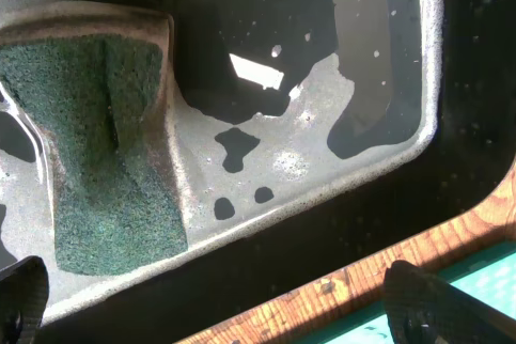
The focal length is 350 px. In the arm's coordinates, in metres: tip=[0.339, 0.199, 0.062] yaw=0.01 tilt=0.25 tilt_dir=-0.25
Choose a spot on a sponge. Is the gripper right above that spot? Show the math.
Sponge: pixel (80, 80)
Going straight down, the gripper lands at: (178, 159)
Error right in the image ≈ -0.030 m
Error up in the image ≈ 0.045 m
Image right, in the arm's axes = (cos(yaw), sin(yaw)) = (cos(0.01), sin(0.01)) = (1.000, 0.010)
Image up, in the arm's axes = (-sin(yaw), cos(yaw)) = (-0.010, 1.000)
Move = error right × image right + error up × image up = -0.030 × (1.000, 0.010) + 0.045 × (-0.010, 1.000) = (-0.030, 0.045) m
Goal = tip + move = (0.339, 0.199) + (-0.030, 0.045) = (0.309, 0.244) m
Length of the move = √((-0.030)² + 0.045²) = 0.054 m
Lined up (within 0.02 m)? 0.054 ≥ 0.02, so no
